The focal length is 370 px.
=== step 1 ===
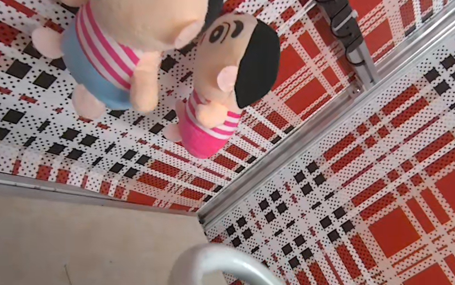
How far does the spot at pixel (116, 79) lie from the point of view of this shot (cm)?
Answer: 35.7
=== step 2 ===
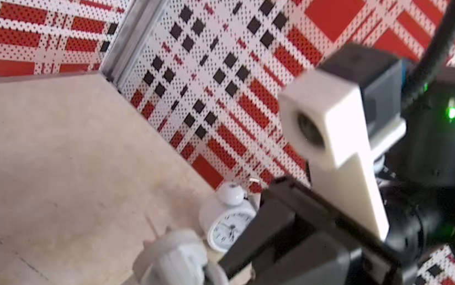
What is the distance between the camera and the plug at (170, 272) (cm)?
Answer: 15.0
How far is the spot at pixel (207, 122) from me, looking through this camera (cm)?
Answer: 73.9
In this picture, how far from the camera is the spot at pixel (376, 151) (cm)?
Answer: 16.6
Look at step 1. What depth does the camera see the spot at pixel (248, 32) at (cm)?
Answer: 43.4
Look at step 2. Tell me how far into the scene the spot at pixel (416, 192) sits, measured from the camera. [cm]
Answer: 24.0
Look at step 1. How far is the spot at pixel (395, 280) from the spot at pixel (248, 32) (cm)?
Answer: 51.1
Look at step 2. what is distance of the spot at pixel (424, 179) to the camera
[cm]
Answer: 22.8
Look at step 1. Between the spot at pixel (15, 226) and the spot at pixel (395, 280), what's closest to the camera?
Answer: spot at pixel (15, 226)
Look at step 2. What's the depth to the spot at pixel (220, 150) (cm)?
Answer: 73.9
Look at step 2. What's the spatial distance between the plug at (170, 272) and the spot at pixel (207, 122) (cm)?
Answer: 59.5
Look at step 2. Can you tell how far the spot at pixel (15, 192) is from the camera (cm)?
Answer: 41.8
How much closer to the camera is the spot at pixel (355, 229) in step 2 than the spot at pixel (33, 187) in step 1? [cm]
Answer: 35.8
